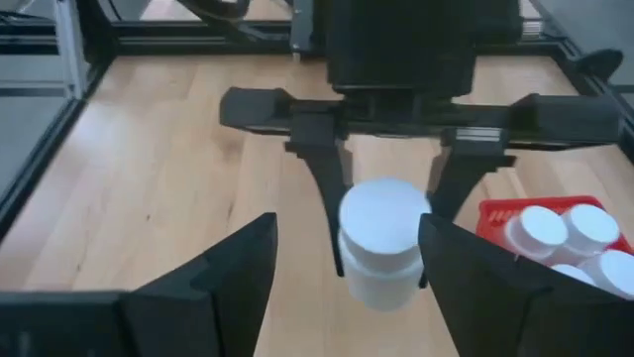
- Explaining to a person looking back at the camera: is the white cap at column 383, row 203 on their left or right relative to the bottle at column 536, row 232? Return JSON.
- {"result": "right"}
- If this photo were flipped top-to-bottom, on which side of centre would the red perforated plastic basket at column 498, row 209 be: left or right? Return JSON.
- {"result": "right"}
- In a re-render with exponential distance fog, which would show stronger contrast, the bottle at column 536, row 232 or the white cap at column 383, row 203? Return JSON.
- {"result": "the white cap"}
